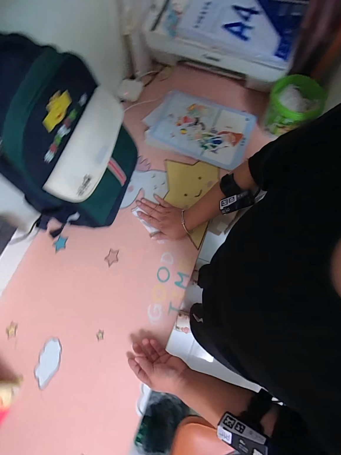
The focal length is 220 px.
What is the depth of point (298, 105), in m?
0.56
